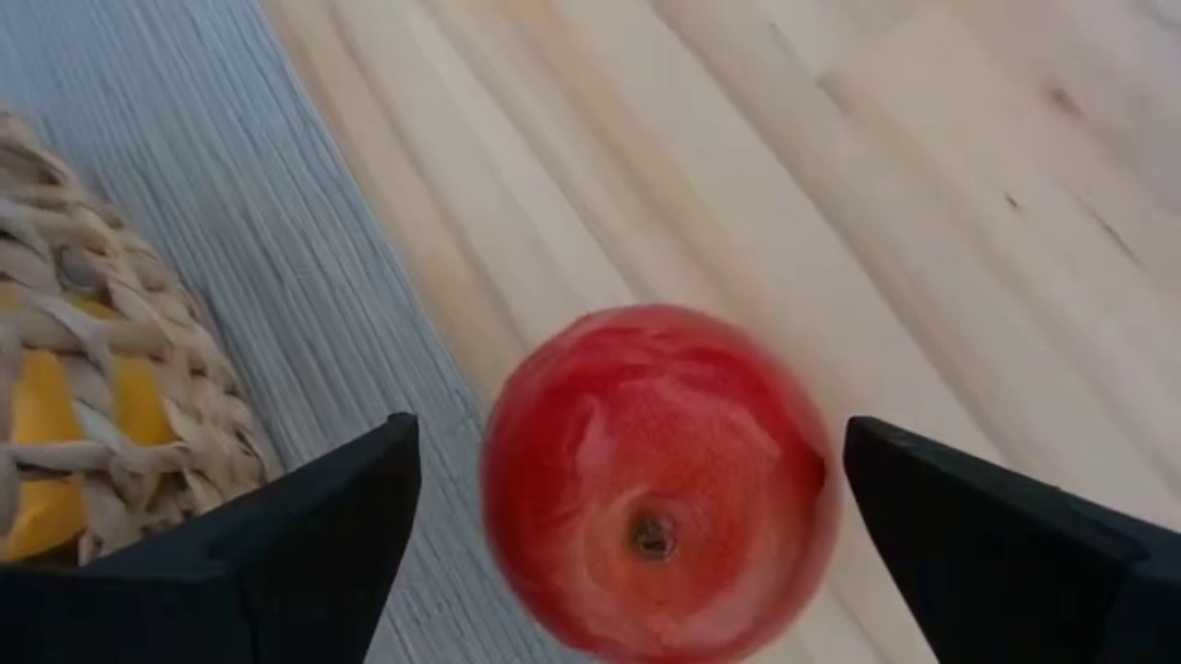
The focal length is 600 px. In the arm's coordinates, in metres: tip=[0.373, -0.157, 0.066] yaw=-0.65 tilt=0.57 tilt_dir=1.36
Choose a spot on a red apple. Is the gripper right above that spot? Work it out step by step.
Red apple: pixel (644, 489)
Going straight down, the gripper lands at: (644, 438)
Gap right in the picture ≈ 0.000 m
Gap up in the picture ≈ -0.010 m
Picture right, in the arm's axes = (cos(yaw), sin(yaw)) = (cos(-0.65), sin(-0.65)) = (0.796, -0.605)
Picture up, in the arm's axes = (-sin(yaw), cos(yaw)) = (0.605, 0.796)
Move = gap right · picture right + gap up · picture up = 0.000 · (0.796, -0.605) + (-0.010) · (0.605, 0.796) = (-0.006, -0.008) m
Target = tip + move = (0.373, -0.157) + (-0.006, -0.008) = (0.367, -0.165) m
Distance to move = √((-0.006)² + (-0.008)²) = 0.010 m
Lined up (within 0.02 m)? 0.010 < 0.02, so yes
